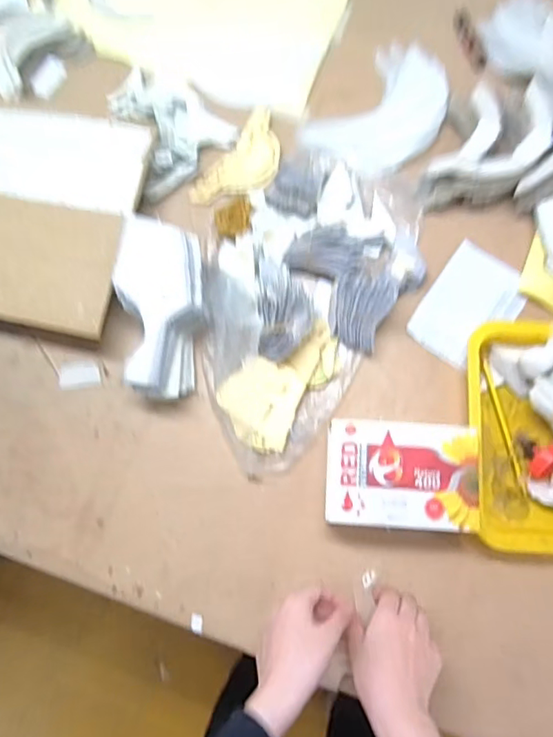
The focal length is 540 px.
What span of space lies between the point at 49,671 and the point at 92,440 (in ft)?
2.977

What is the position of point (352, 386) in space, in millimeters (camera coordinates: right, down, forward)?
(91, 21, 652)

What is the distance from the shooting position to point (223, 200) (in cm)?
69.6

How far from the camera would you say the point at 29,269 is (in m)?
0.653

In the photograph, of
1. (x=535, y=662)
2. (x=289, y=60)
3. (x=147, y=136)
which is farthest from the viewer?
(x=289, y=60)

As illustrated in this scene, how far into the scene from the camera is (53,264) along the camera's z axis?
65.1cm

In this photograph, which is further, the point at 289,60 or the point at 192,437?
the point at 289,60

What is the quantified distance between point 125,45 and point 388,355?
0.576 meters

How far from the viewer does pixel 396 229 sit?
2.261 ft

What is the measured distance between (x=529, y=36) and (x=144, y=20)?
53.1cm

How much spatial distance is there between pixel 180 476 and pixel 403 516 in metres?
0.260

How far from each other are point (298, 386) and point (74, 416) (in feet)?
0.889

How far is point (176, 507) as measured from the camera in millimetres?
634

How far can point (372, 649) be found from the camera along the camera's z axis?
50.2cm

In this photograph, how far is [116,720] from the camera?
1.216 metres

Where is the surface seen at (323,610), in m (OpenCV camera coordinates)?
(0.047, 0.239, 0.534)

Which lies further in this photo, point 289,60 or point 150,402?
point 289,60

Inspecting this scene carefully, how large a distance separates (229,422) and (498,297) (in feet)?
1.219

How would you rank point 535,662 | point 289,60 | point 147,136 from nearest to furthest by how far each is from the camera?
point 535,662, point 147,136, point 289,60

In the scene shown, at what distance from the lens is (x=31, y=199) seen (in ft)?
2.154

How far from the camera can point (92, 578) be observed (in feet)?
2.002

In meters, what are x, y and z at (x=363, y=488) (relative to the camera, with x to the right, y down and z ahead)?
(0.091, 0.125, 0.566)

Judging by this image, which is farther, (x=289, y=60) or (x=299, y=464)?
(x=289, y=60)
